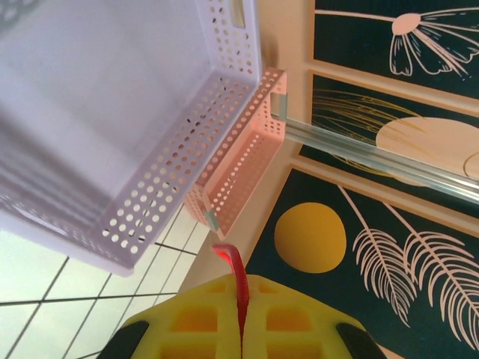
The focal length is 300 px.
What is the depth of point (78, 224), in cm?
34.4
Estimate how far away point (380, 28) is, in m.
0.440
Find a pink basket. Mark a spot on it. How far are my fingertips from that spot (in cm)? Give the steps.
Where the fingertips would meet: pixel (242, 288), depth ≈ 9.4 cm
Pink basket: pixel (218, 196), depth ≈ 64.3 cm
Forward = object depth - fingertip depth = 64.3 - 9.4 = 54.9 cm
Right of the fingertips ≈ -4.3 cm
Down from the fingertips ≈ -0.1 cm
Distance = √(forward² + right² + down²) = √(54.9² + (-4.3)² + (-0.1)²) = 55.1 cm
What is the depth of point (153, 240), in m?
0.352
